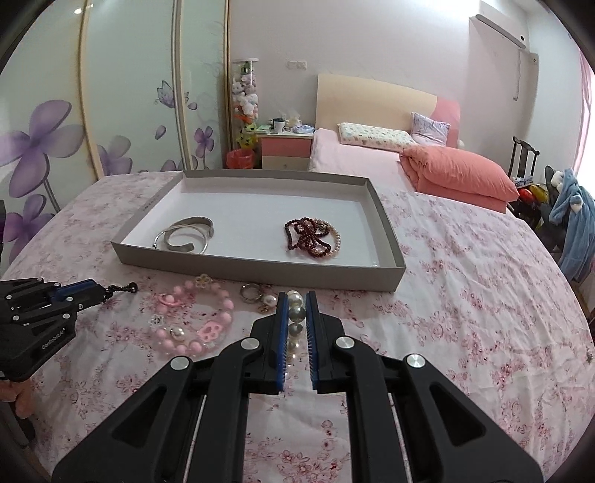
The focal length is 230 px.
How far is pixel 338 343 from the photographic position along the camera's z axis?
7.7 centimetres

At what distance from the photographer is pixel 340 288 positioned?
0.212m

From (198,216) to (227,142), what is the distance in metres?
2.162

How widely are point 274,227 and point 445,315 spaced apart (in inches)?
8.94

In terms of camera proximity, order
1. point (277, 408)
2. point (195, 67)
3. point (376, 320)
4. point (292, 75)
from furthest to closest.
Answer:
1. point (292, 75)
2. point (195, 67)
3. point (376, 320)
4. point (277, 408)

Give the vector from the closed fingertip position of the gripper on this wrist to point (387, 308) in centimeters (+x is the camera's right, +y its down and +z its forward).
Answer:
(8.4, 2.7, 7.0)

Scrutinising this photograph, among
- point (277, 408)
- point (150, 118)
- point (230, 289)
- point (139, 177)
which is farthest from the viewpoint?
point (150, 118)

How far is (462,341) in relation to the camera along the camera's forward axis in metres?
0.162

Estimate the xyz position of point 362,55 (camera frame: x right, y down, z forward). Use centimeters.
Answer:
(60.0, -170.3, 153.2)

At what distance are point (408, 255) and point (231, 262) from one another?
0.203 metres

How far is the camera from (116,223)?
294 millimetres

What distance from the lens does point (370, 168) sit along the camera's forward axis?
128.9 cm

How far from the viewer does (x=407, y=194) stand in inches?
15.51

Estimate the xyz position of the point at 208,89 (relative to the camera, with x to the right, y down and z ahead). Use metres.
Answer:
(-0.745, -1.273, 1.517)

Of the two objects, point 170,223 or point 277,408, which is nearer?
point 277,408

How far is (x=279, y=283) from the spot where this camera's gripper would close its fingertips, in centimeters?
8.6

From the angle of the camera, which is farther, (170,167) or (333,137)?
(333,137)

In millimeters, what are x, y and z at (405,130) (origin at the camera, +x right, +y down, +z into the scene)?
(1051, -1072, 1852)

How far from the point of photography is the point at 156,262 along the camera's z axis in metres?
0.212

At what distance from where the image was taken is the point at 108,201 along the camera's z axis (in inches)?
13.95

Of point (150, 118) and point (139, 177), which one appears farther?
point (150, 118)

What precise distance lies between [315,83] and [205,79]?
1002mm

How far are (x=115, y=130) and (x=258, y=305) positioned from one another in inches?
46.87

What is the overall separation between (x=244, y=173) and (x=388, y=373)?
1.176 feet

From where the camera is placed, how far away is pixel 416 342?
16.8 cm

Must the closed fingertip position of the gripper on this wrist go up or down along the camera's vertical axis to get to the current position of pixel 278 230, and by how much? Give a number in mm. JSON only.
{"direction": "up", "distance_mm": 50}

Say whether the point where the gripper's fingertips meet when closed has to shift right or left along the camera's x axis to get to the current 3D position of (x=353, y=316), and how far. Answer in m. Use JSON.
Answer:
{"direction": "right", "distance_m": 0.049}
